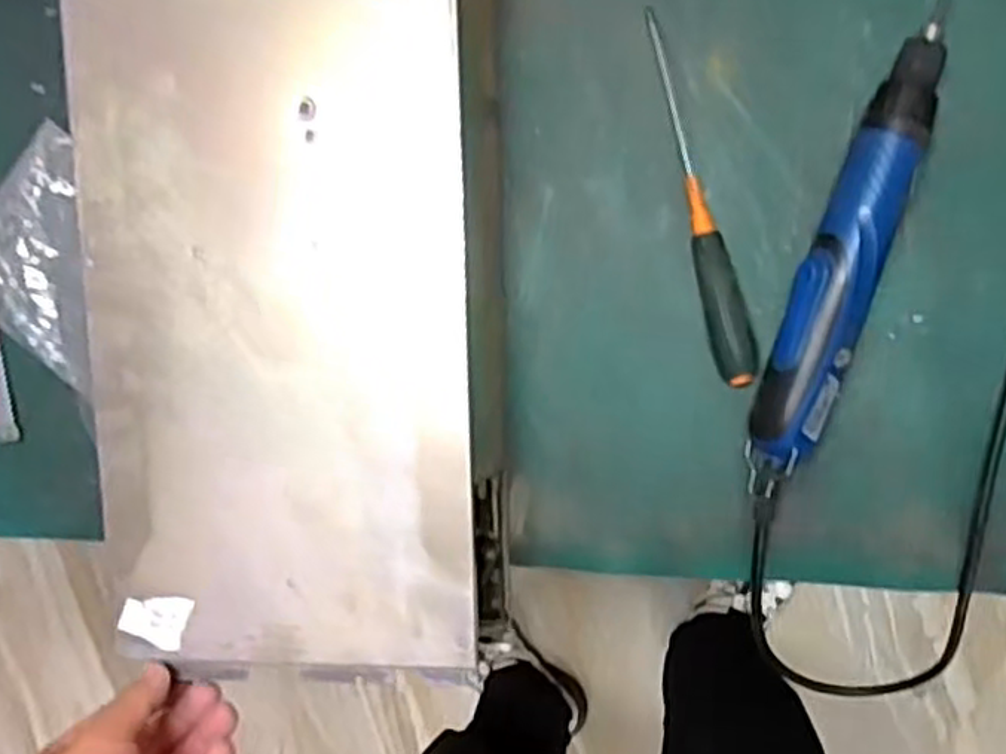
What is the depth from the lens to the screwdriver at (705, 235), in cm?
53.6
